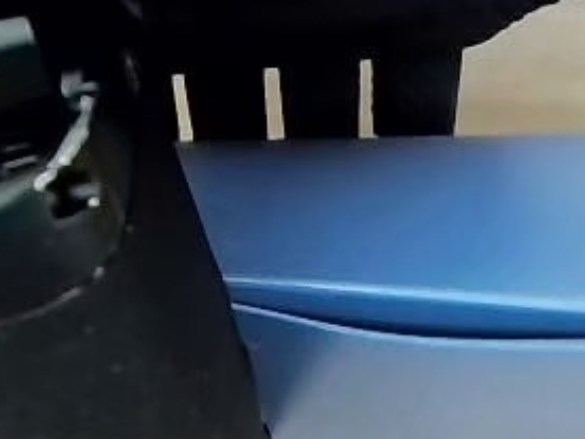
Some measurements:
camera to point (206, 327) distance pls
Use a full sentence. The camera sees point (206, 327) at a depth of 2.5 in.
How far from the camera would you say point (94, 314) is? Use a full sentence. The image puts point (94, 314) at a depth of 2.1 in.
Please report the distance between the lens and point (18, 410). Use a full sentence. The estimated depth of point (18, 410) from the camera is 2.2 in.
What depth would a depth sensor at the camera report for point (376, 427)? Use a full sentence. The distance from the camera to point (376, 427) is 3.9 in.
